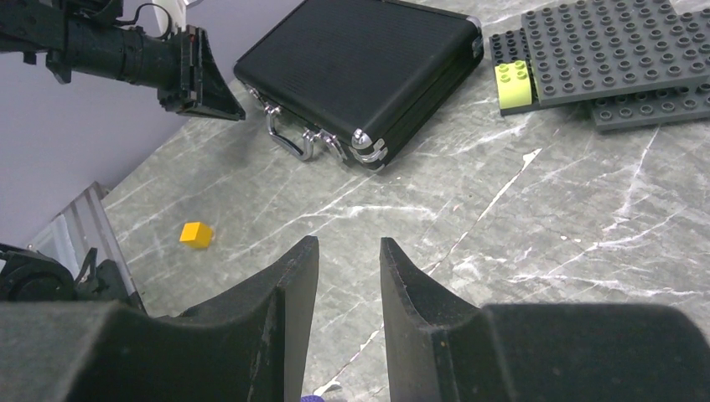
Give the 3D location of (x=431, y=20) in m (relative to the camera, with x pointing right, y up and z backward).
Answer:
(0.090, 0.212, -0.422)

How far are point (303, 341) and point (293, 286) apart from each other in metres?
0.026

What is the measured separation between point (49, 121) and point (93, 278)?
258 mm

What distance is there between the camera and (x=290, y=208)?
446 mm

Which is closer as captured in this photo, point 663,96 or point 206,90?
point 663,96

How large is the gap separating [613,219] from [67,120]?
2.396 feet

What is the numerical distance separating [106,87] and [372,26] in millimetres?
434

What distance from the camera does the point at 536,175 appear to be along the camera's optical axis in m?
0.350

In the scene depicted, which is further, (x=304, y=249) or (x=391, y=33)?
(x=391, y=33)

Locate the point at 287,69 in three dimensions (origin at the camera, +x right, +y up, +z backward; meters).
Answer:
(-0.088, 0.172, -0.478)

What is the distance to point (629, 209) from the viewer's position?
0.995 feet

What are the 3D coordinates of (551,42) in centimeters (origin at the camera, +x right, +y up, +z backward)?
(19.6, 15.8, -35.5)

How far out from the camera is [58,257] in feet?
1.838

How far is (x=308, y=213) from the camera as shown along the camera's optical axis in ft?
1.410

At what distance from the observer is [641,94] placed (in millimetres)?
326

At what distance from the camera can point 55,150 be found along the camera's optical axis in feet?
1.893

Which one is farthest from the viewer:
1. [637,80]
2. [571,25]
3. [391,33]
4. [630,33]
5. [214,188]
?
[214,188]

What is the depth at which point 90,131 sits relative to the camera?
593 mm

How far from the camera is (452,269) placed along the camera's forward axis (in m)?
0.335

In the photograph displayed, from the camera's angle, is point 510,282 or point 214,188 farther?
point 214,188

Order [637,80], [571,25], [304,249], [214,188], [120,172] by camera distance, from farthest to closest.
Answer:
[120,172] → [214,188] → [571,25] → [637,80] → [304,249]

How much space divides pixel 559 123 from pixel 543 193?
0.085 m

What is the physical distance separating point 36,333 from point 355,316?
33.1cm
